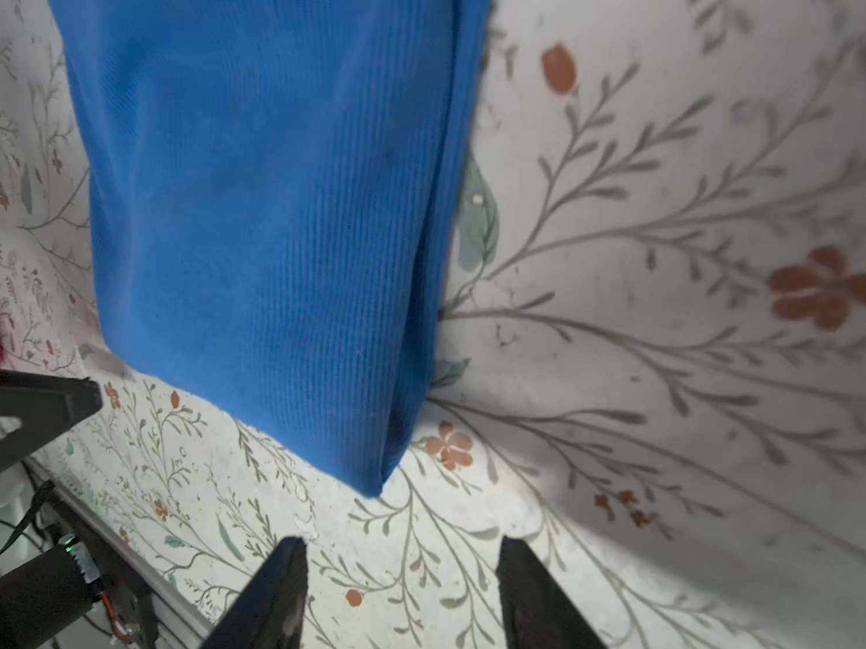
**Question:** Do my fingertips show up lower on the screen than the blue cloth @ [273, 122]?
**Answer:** yes

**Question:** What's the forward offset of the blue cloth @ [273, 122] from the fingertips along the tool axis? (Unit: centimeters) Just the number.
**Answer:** 5.6

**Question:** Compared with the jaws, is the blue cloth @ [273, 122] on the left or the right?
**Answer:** left

